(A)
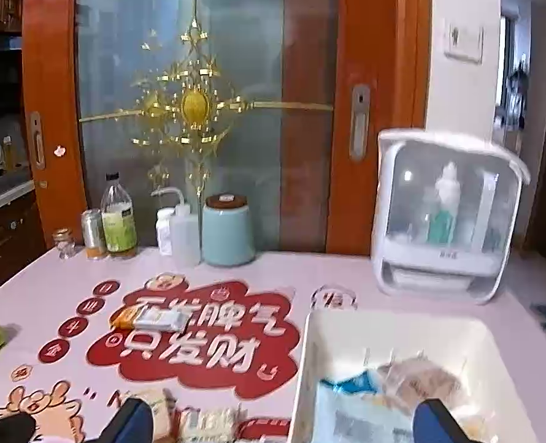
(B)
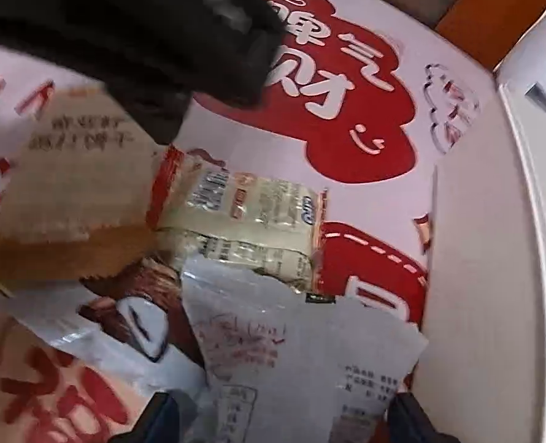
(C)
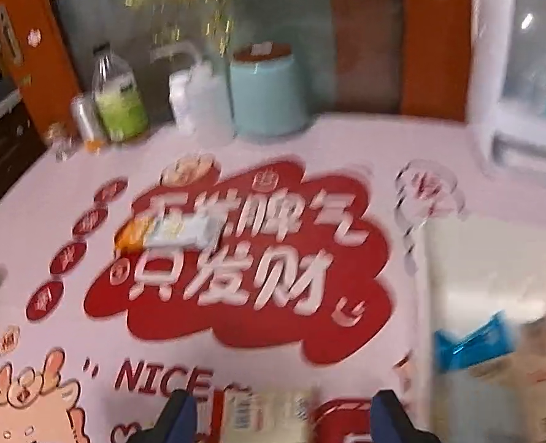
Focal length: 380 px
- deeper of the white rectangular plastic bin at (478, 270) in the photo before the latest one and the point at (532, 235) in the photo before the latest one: white rectangular plastic bin at (478, 270) in the photo before the latest one
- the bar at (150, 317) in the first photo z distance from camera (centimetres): 56.8
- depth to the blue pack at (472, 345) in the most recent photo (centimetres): 25.3
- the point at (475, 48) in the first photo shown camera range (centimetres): 65.5
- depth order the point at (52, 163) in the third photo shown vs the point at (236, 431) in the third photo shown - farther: point at (52, 163) in the third photo shown
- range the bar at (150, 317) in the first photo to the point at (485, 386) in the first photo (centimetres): 50.6
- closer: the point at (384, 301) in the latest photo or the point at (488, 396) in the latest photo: point at (488, 396) in the latest photo
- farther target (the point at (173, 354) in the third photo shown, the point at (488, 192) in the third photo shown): point at (488, 192) in the third photo shown
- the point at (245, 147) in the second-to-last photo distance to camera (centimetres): 20.7
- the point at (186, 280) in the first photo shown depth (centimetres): 72.8
